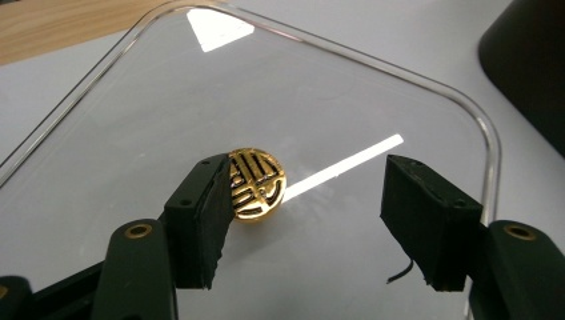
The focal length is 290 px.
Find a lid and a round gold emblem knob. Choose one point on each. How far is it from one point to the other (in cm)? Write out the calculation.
Lid: pixel (320, 100), depth ≈ 18.9 cm
Round gold emblem knob: pixel (257, 184), depth ≈ 13.9 cm
Gap in the image plane ≈ 6.2 cm
Depth gap = 18.9 - 13.9 = 5.0 cm
Distance = √(gap in the image plane² + depth gap²) = √(6.2² + 5.0²) = 8.0 cm
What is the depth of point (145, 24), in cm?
20.8
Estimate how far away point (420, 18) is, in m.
0.227
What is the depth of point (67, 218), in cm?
15.0
